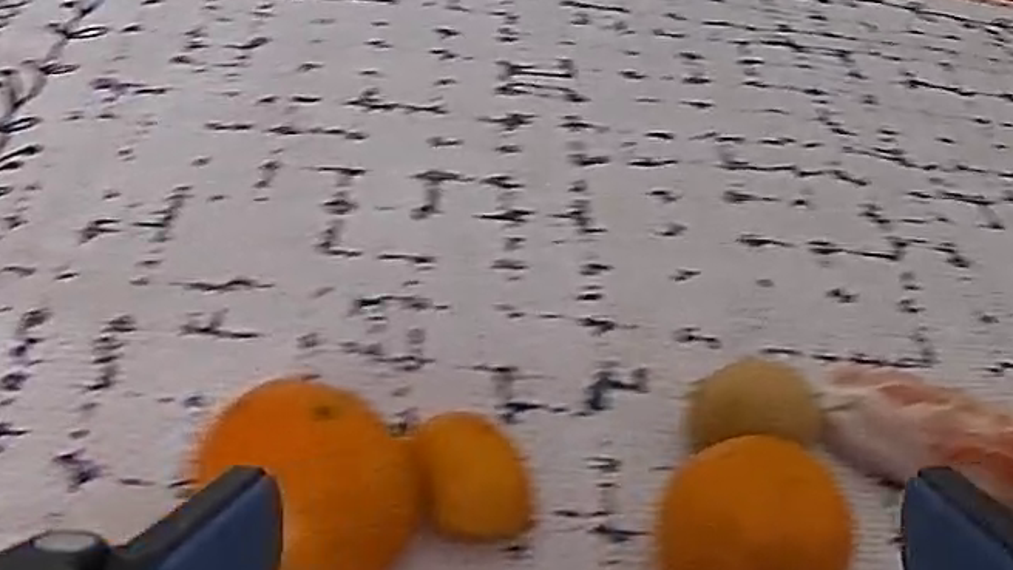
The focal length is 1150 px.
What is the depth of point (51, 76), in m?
0.335
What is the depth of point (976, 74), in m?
0.442
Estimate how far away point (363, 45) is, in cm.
38.0
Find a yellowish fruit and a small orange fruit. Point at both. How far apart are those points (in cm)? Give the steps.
Yellowish fruit: at (467, 459), depth: about 21.1 cm
Small orange fruit: at (346, 479), depth: about 18.7 cm
Offset in the image plane: about 1.8 cm
Depth offset = 21.1 - 18.7 = 2.4 cm
Distance = sqrt(offset in the image plane^2 + depth offset^2) = sqrt(1.8^2 + 2.4^2) = 3.0 cm
